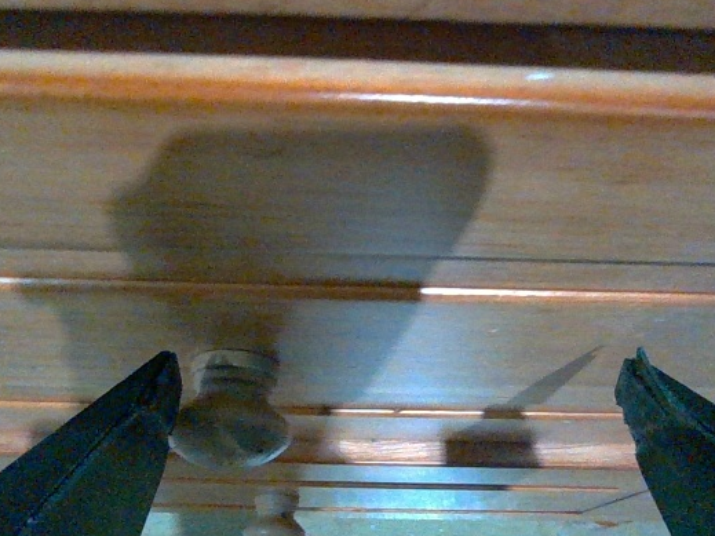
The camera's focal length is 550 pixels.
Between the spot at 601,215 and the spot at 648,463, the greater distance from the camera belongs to the spot at 648,463.
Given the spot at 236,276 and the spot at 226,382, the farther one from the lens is the spot at 226,382.
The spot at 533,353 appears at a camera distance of 10 centimetres.
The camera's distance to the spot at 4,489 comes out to 7 centimetres.
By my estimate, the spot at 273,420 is 10 centimetres from the camera.
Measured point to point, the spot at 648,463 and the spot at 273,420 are 7 centimetres apart.
